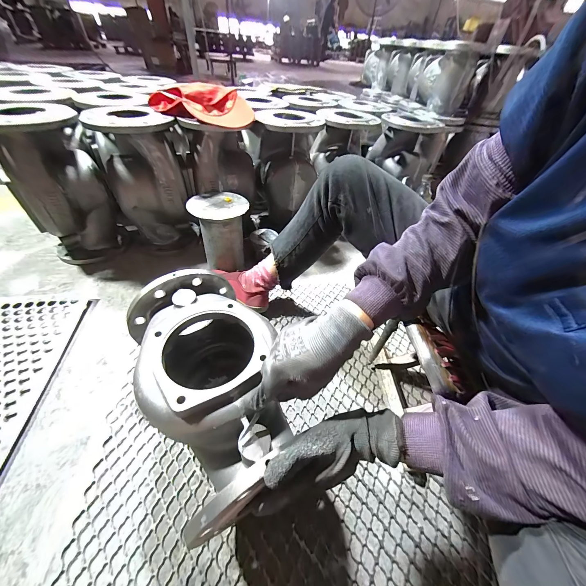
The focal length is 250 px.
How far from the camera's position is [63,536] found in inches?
14.22

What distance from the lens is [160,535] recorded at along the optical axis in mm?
372

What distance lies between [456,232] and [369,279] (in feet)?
0.324

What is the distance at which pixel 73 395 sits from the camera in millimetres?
499

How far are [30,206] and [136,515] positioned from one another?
71.1 centimetres

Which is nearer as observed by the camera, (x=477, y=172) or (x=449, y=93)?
(x=477, y=172)

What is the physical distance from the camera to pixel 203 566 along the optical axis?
1.163 ft

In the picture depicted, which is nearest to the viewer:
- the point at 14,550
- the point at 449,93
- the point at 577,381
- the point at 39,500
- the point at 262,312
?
the point at 577,381

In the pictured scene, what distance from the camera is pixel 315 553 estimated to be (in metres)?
0.371

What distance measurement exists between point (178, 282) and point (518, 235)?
474 millimetres

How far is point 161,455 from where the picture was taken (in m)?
0.439

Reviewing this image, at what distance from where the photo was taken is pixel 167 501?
399 millimetres

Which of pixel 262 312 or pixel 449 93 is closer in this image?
pixel 262 312

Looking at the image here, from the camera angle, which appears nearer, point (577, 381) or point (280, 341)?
point (577, 381)

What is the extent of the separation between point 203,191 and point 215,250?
19.9 centimetres

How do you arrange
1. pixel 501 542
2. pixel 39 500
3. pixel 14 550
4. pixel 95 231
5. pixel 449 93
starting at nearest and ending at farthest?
pixel 501 542, pixel 14 550, pixel 39 500, pixel 95 231, pixel 449 93

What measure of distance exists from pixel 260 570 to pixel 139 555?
17.3cm

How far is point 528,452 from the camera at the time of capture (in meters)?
0.196

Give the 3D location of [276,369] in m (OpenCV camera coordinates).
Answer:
(-0.018, 0.082, 0.268)

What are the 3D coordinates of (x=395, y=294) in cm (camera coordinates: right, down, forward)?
(10.9, 0.2, 26.8)

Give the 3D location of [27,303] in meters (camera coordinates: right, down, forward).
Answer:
(-0.660, 0.027, 0.622)

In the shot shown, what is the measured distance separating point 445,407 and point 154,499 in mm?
457

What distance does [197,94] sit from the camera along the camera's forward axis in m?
0.656
